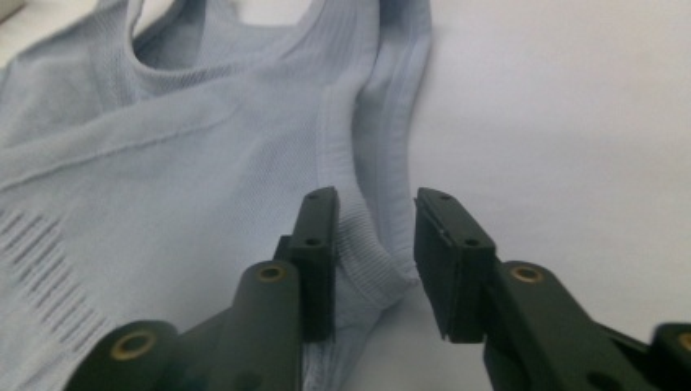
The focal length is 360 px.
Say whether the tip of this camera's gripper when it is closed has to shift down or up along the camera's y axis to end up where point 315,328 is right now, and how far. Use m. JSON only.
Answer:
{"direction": "down", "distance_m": 0.023}

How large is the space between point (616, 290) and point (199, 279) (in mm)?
154

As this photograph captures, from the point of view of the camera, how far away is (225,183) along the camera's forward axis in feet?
0.56

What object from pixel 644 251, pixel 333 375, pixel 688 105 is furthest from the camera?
pixel 688 105

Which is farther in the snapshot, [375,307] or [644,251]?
[644,251]

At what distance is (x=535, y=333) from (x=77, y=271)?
0.607 feet

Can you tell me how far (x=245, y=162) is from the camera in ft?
0.57

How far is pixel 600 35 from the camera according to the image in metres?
0.19

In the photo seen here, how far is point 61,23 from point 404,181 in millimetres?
348

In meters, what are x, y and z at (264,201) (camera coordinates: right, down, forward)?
(-0.037, 0.003, 0.163)

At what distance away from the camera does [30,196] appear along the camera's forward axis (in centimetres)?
18.1

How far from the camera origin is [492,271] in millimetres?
71

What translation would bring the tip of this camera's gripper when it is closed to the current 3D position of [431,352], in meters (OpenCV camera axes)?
(0.021, 0.048, 0.010)

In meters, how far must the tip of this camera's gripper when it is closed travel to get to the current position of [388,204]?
0.03

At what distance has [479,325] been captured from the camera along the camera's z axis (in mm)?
74

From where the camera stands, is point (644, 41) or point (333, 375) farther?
point (644, 41)

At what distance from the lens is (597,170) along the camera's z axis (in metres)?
0.15

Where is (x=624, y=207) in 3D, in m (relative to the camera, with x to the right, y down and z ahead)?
(0.109, 0.005, 0.137)

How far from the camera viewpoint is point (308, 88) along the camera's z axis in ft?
0.65

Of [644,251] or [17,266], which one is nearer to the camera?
[644,251]

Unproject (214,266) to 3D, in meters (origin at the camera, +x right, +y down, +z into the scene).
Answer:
(-0.054, 0.030, 0.146)

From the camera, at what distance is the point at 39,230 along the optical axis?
0.17 m

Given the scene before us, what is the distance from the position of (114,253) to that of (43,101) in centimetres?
13.2

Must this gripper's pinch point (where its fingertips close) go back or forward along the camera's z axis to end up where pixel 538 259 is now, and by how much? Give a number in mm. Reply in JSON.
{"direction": "forward", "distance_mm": 20}

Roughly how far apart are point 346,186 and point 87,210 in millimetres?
139

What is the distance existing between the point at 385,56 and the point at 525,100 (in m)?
0.08

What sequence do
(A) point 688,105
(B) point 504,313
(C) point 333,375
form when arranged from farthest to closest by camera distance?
1. (A) point 688,105
2. (C) point 333,375
3. (B) point 504,313
